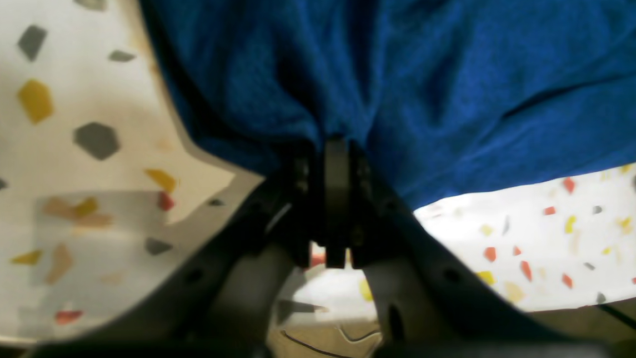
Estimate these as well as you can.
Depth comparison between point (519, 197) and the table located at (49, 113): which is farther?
It's point (519, 197).
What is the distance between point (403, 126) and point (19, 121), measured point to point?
Roughly 14.7 cm.
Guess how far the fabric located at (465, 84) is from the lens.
13.0 cm, roughly.
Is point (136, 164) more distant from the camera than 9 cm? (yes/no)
Yes.
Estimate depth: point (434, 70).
I'd estimate 13.0 cm.
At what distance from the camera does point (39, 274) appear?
11.6 cm.
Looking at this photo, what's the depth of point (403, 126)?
Roughly 12.7 cm.
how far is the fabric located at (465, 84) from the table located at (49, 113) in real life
Estimated: 16.6 cm.
